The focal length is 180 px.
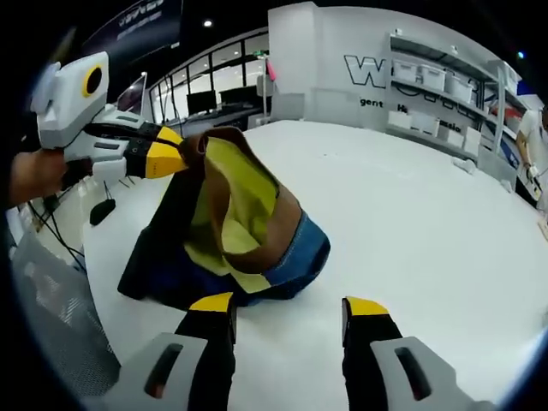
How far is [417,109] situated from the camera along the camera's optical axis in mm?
1611

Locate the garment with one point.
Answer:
(244,231)

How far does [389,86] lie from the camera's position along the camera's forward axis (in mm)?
1278

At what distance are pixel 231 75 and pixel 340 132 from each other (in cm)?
373.1

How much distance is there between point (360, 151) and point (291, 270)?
1.717 ft

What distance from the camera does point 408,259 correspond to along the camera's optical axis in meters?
0.189

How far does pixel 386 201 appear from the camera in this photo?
11.46 inches

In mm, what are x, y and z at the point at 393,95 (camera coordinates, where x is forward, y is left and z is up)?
(1698, -1462, 1587)

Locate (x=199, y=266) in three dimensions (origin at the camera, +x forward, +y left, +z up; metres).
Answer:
(0.173, 0.091, -0.056)

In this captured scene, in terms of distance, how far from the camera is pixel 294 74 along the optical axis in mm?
1939

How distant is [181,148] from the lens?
132mm

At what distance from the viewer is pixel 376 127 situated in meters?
2.078

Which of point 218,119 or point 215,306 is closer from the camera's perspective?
point 215,306

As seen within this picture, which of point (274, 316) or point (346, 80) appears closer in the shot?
point (274, 316)

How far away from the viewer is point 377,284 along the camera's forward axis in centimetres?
16.8

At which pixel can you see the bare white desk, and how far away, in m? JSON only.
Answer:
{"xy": [411, 223], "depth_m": 0.242}

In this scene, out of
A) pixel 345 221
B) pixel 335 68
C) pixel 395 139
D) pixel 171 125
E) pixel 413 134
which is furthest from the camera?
pixel 171 125

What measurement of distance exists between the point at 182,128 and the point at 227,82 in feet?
6.733

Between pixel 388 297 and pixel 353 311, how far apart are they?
0.109 m
